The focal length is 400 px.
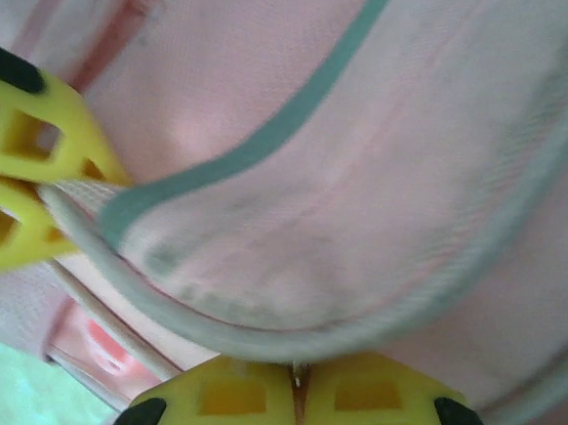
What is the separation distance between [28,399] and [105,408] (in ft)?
0.166

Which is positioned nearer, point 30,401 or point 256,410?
point 256,410

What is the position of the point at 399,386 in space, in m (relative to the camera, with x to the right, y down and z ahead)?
(0.019, 0.029, 0.068)

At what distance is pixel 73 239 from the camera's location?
9.4cm

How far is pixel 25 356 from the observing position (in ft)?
0.742

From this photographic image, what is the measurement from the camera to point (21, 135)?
0.096 m

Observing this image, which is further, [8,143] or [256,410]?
[8,143]

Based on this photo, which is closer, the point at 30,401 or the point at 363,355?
the point at 363,355

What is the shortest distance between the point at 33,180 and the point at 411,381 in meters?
0.096

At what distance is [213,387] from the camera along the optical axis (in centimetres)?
7.1

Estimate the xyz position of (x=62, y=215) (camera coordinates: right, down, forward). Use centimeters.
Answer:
(-5.3, 0.1, 9.6)

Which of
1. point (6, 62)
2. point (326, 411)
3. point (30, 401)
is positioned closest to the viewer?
point (326, 411)

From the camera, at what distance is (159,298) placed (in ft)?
0.229

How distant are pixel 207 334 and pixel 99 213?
0.154ft

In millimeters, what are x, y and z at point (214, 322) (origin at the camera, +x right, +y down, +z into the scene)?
(-11, 17, 65)

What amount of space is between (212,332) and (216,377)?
1.3 centimetres

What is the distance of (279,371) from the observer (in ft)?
0.239

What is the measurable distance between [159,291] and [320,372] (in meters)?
0.032

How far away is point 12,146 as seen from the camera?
0.095 meters

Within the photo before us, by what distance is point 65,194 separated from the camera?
0.099m

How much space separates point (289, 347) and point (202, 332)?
0.015m

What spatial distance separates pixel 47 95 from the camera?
0.307ft

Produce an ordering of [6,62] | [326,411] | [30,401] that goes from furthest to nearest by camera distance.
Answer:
1. [30,401]
2. [6,62]
3. [326,411]
